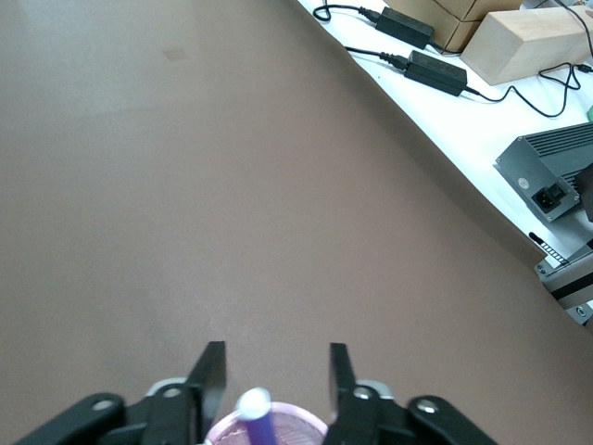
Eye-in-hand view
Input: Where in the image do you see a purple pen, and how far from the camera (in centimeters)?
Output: (x=258, y=419), 14.3 cm
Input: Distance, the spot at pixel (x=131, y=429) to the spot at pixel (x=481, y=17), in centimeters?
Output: approximately 77.3 cm
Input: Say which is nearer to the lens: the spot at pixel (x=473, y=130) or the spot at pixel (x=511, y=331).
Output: the spot at pixel (x=511, y=331)
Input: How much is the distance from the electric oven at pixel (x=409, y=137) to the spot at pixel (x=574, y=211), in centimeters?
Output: I can't tell, because I don't see any electric oven.
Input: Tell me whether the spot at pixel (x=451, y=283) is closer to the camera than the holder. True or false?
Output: false
